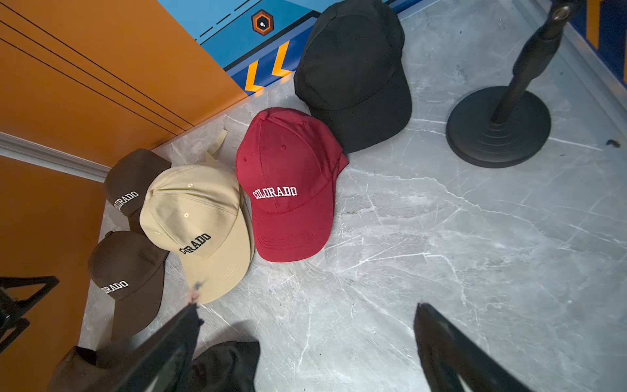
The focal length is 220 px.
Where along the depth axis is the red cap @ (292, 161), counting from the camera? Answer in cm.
About 33.4 cm from the camera.
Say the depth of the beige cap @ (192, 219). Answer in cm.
That's 40.2 cm.
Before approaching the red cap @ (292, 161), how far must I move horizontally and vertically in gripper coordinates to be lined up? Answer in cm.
It's 2.4 cm to the left and 2.3 cm down in the gripper's frame.
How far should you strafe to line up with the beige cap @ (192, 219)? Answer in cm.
I'd say 21.1 cm to the left.
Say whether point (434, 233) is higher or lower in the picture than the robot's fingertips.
In the picture, point (434, 233) appears higher than the robot's fingertips.
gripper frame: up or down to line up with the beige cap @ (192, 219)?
You'd move down.
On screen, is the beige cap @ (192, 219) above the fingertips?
Yes.
